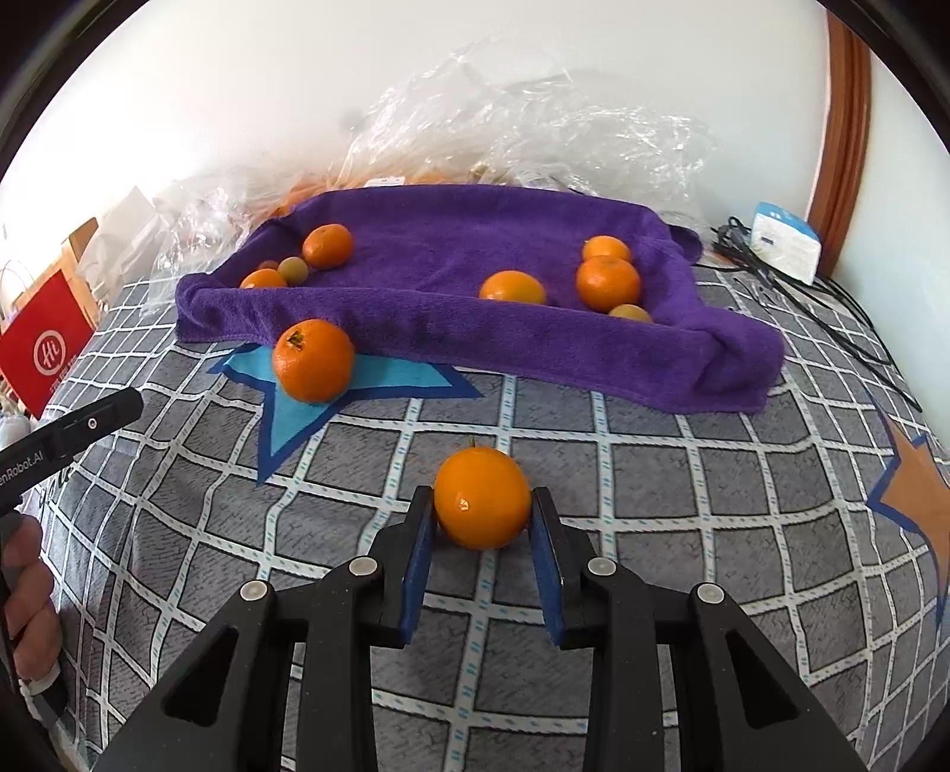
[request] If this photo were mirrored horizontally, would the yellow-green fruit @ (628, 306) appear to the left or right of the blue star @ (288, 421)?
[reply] left
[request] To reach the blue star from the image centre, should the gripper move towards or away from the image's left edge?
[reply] towards
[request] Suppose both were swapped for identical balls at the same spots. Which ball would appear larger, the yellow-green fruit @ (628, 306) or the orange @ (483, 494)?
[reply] the orange
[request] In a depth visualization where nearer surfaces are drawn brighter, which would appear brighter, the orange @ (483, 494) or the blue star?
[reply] the orange
